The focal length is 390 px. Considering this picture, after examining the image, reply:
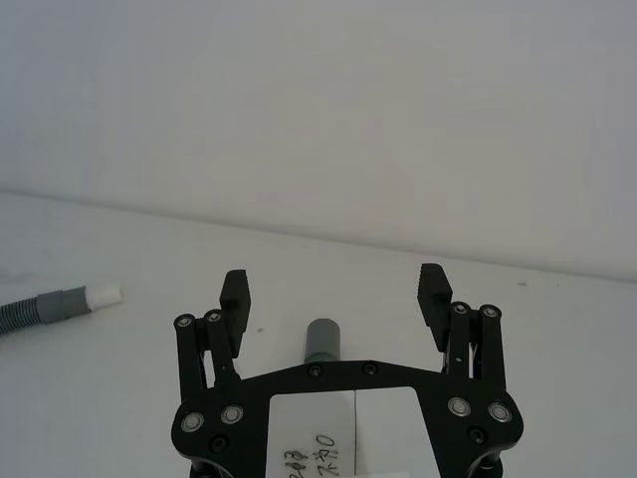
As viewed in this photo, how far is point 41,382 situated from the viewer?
0.300 meters

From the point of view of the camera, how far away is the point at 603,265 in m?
0.433

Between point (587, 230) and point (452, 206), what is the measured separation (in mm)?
145

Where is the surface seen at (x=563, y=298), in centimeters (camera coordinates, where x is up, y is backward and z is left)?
(-6.2, -40.7, -25.5)

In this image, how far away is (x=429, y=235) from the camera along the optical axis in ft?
1.490

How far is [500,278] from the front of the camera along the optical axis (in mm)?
430

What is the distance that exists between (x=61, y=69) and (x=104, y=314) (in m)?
0.282

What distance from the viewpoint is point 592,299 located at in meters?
0.407

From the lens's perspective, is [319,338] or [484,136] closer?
[319,338]

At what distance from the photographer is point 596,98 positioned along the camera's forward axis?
0.350 meters

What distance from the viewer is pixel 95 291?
0.359 meters

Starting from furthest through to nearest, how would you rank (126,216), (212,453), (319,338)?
(126,216) → (319,338) → (212,453)

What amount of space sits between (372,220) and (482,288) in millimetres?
140

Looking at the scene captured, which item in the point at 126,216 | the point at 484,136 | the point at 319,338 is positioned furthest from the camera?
the point at 126,216

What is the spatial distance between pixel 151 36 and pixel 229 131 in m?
0.119

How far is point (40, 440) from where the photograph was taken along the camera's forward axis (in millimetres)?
266

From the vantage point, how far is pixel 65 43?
0.414 metres

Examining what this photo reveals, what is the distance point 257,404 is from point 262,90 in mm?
357

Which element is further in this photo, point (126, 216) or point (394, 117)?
point (126, 216)

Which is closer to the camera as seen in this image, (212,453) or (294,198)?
(212,453)

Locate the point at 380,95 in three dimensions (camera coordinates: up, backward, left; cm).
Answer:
(14.1, -38.2, -5.9)

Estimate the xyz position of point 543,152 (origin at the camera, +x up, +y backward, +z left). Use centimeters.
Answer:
(8.5, -38.2, -22.0)

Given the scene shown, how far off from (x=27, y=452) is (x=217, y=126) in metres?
0.330
